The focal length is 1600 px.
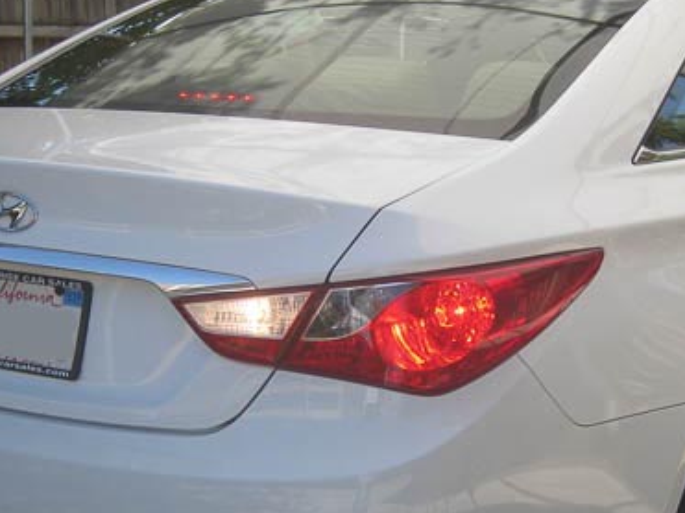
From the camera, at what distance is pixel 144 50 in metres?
3.98

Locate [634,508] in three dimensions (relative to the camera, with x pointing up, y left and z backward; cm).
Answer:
(-48, -55, -302)

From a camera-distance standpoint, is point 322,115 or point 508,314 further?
point 322,115

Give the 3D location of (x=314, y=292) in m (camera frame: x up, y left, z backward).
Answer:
(-0.06, 0.05, -2.72)

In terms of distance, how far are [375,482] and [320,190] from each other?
536 millimetres

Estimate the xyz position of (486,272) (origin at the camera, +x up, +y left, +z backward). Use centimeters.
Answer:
(-3, -25, -279)

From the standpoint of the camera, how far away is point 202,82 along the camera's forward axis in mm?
3654

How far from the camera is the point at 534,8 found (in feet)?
12.0

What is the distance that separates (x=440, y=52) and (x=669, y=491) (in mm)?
1096

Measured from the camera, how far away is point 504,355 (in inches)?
109

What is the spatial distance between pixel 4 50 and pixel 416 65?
418 centimetres

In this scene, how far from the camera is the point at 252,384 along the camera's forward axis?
2755mm

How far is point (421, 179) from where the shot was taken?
2.90 metres

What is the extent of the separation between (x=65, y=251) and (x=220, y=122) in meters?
0.53

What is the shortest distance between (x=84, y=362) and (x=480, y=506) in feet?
2.52

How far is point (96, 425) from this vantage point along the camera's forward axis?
2.88m

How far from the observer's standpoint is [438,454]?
268cm

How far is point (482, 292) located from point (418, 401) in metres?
0.23

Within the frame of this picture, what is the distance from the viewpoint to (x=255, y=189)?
2867 millimetres
